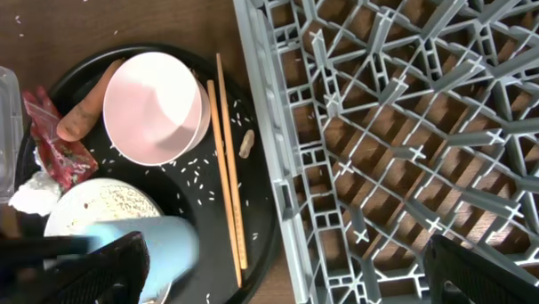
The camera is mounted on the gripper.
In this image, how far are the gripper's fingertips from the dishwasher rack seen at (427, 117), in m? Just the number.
0.249
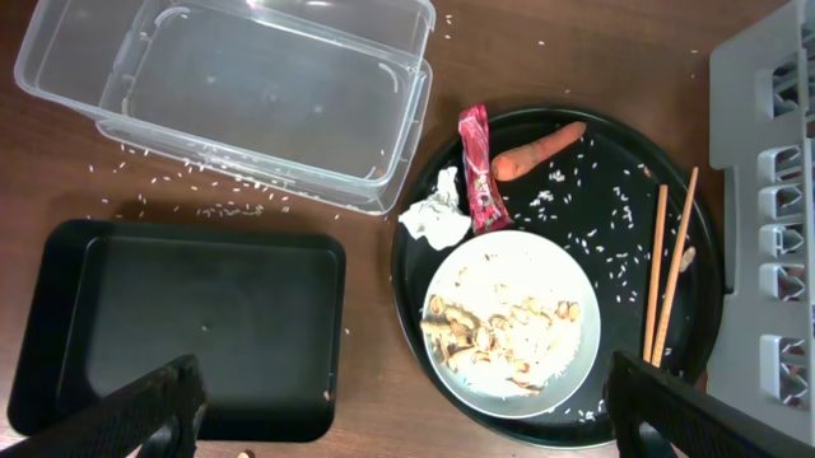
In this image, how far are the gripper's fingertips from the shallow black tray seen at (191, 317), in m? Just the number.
0.380
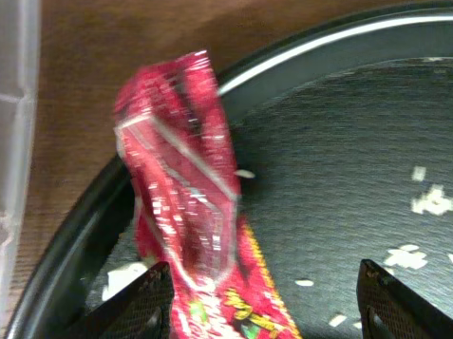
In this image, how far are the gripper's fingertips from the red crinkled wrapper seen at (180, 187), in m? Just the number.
0.039
